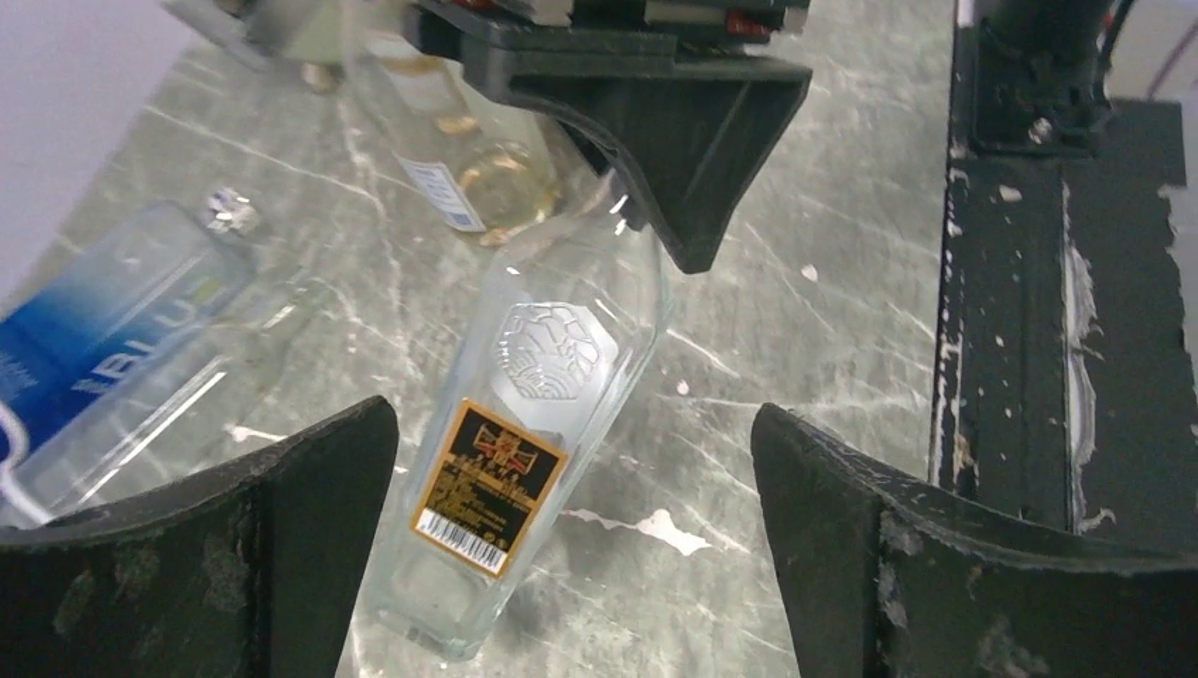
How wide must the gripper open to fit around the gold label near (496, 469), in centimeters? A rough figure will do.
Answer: 4 centimeters
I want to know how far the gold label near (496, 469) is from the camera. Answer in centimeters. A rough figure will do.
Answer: 24 centimeters
